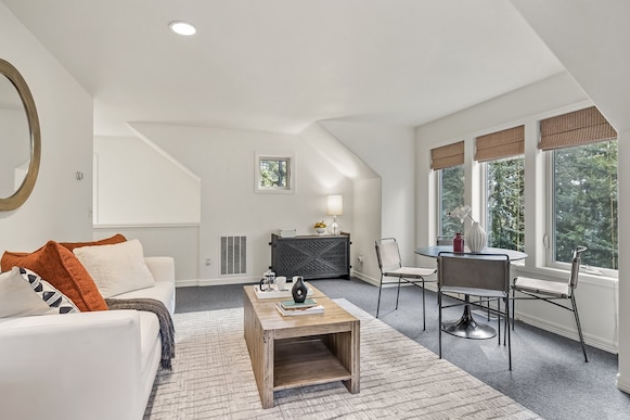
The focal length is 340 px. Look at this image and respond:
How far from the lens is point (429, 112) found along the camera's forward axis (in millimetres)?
4215

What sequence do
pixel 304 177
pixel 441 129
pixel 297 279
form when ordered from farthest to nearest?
pixel 304 177, pixel 441 129, pixel 297 279

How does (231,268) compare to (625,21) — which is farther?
(231,268)

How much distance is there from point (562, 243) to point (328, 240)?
2971mm

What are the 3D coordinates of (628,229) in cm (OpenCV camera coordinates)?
(189, 12, 203)

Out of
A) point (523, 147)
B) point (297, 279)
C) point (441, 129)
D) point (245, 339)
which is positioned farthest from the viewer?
point (441, 129)

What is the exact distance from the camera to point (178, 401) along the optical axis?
1958 millimetres

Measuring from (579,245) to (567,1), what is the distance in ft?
7.22

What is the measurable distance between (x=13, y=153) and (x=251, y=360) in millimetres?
2012

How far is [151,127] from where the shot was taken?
4.75 m

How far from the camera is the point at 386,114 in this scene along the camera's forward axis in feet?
14.1

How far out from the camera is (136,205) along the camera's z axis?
5.34 metres

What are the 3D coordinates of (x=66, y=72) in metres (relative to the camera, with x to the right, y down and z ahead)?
(-2.08, -1.16, 2.85)

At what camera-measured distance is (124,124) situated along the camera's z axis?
4678mm

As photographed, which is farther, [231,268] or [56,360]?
[231,268]

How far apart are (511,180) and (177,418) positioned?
3654mm

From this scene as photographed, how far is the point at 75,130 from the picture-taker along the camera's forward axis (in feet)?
9.79

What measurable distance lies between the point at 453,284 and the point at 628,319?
101cm

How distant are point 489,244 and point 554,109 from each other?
5.18 ft

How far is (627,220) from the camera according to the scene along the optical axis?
203 cm

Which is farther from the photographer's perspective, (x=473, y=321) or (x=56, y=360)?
(x=473, y=321)

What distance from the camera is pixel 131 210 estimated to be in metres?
5.33

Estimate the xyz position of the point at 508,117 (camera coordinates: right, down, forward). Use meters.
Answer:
(2.00, -0.96, 3.50)
